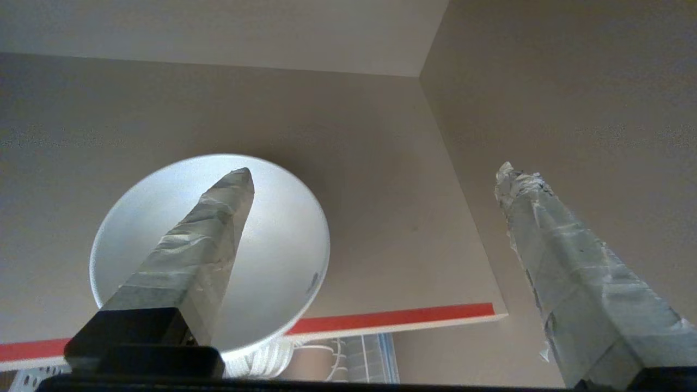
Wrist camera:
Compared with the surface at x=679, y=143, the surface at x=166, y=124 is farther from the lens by 17 cm.
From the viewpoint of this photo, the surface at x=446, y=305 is 25 cm away.
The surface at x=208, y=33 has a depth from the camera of 33 cm.
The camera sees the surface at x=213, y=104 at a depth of 32 cm.
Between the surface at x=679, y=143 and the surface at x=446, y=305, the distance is 16 cm.
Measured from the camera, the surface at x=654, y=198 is 14 cm away.
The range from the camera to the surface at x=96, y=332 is 7 cm.
